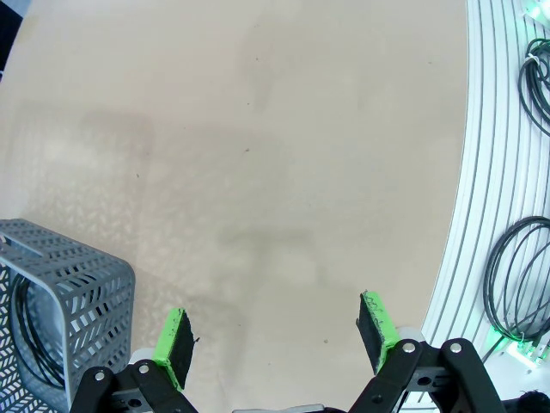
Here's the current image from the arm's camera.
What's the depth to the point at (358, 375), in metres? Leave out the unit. 0.289
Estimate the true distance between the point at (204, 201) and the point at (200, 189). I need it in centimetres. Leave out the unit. 1.2
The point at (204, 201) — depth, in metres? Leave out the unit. 0.285
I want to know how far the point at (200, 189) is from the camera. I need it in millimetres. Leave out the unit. 284
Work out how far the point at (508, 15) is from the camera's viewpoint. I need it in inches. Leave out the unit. 14.9
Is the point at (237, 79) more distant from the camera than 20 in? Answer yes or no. No.
